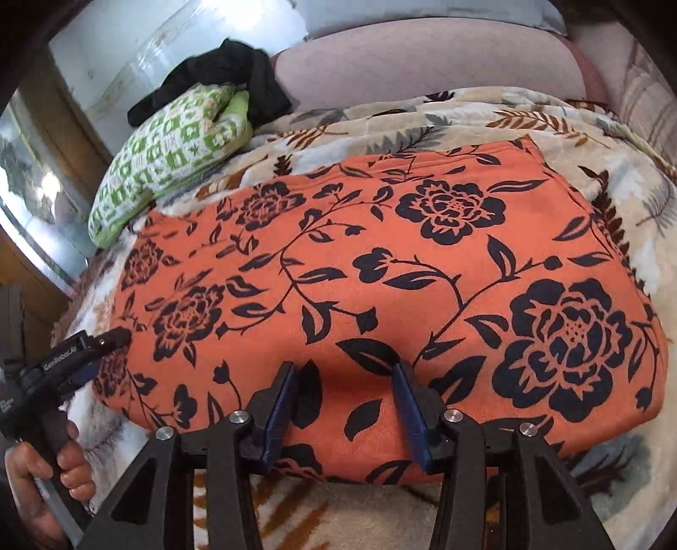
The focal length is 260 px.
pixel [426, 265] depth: 14.5 centimetres
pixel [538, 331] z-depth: 9.9 centimetres
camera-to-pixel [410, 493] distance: 9.8 centimetres
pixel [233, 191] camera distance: 32.4 centimetres
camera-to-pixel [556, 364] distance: 8.8 centimetres
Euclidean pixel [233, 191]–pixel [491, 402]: 37.5 centimetres
